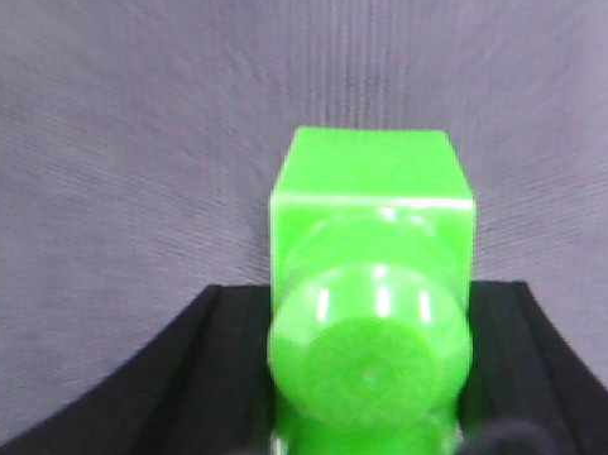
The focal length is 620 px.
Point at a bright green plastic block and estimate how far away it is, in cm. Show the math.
Pixel: (372, 207)
Opposite edges: (273, 303), (467, 304)
Size in the image = √((467 − 273)² + (304 − 303)²) = 194 px
Actual size ≈ 2.8 cm
Depth = focal length × actual size / size in the image = 620 × 2.8 / 194 = 8.9 cm
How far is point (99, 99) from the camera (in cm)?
16.0
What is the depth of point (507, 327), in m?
0.091
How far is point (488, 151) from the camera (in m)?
0.155
